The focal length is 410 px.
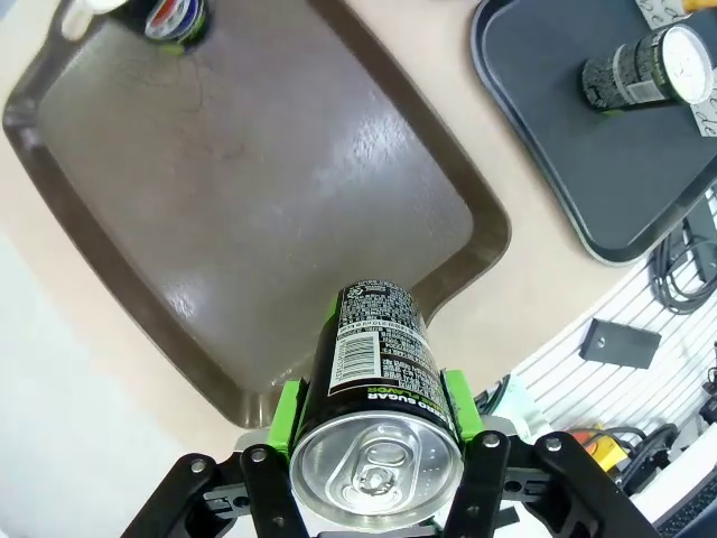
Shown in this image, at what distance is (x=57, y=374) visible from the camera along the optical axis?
354 millimetres

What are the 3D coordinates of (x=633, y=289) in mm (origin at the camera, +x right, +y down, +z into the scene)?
(403, 22, 501)

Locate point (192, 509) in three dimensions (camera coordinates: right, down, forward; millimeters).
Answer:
(-42, 59, 84)

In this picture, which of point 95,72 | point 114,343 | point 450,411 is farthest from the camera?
point 114,343

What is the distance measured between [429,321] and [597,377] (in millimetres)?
397

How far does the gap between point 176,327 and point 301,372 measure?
119 mm

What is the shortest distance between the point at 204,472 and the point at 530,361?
52.0 centimetres

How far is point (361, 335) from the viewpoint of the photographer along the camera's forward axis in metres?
0.143

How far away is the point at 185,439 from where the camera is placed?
37.8cm

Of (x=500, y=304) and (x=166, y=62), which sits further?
(x=500, y=304)

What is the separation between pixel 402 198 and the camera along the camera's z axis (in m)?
0.308

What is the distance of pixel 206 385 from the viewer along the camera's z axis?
335mm

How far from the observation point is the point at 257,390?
35.5cm

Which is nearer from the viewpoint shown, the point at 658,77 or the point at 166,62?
the point at 658,77

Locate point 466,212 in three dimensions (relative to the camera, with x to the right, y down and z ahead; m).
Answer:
(0.086, -0.049, 0.312)

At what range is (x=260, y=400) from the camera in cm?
35.5

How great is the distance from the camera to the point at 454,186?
30.6 cm

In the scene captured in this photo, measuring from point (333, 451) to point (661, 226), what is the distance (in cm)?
38.1

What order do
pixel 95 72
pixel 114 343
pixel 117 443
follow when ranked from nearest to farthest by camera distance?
pixel 95 72 < pixel 114 343 < pixel 117 443

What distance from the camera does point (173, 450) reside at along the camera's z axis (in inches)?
15.11

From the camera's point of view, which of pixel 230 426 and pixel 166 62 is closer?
pixel 166 62

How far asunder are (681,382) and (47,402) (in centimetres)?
98.5

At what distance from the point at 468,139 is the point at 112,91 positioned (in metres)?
0.296
